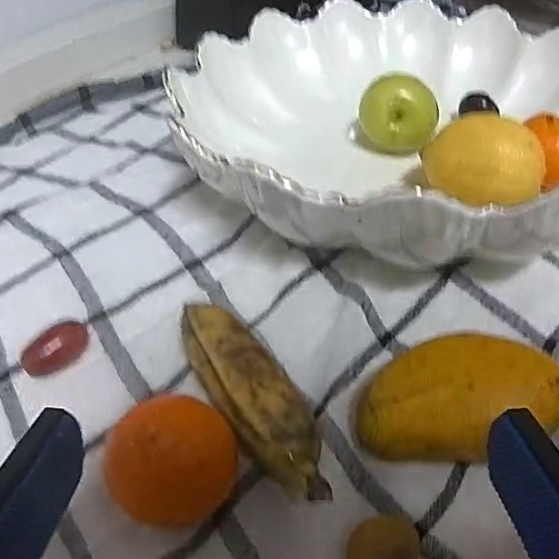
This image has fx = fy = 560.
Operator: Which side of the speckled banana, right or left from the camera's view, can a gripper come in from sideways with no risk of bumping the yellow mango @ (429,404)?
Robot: left
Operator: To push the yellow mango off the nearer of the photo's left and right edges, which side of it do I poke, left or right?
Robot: left
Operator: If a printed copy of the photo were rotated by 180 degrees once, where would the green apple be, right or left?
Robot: left
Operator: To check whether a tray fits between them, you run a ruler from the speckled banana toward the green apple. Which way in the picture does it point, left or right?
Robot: right
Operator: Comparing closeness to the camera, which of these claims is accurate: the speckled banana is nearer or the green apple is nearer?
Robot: the speckled banana is nearer
